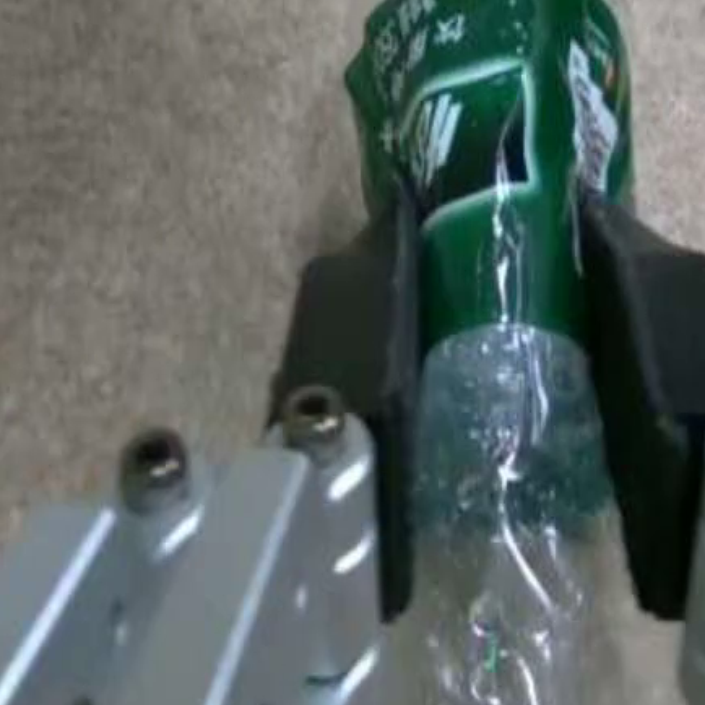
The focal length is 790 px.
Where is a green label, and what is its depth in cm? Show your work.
Location: (489, 69)
Edges: (363, 149), (629, 134)
Span in the image = sqrt((629 - 363)^2 + (149 - 134)^2) = 266 px
True span: about 4.6 cm
Distance = focal length * true span / span in the image = 790 * 4.6 / 266 = 13.7 cm
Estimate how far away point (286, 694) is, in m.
0.072
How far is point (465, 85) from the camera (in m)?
0.125
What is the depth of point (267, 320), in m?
0.180
